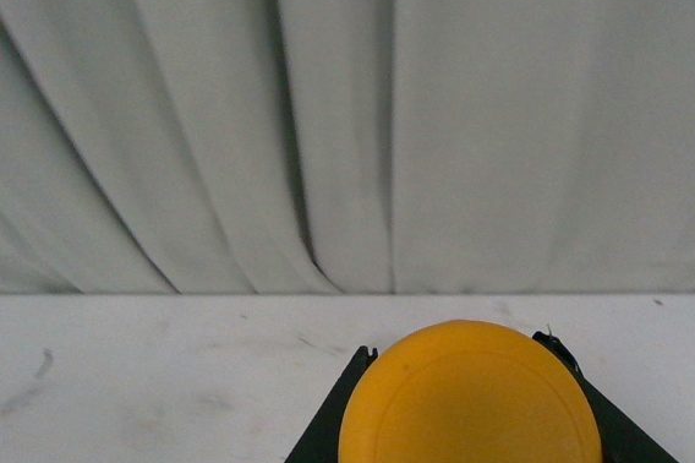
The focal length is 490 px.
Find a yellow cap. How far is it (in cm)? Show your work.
Position in the image: (469, 434)
Edge pixels: (341, 426), (596, 426)
Apparent span = 596 - 341 = 255 px
Actual span ≈ 3.7 cm
Distance = focal length * actual span / apparent span = 490 * 3.7 / 255 = 7.1 cm
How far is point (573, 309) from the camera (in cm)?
45.1
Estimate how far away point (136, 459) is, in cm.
36.9
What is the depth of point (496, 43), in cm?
28.8
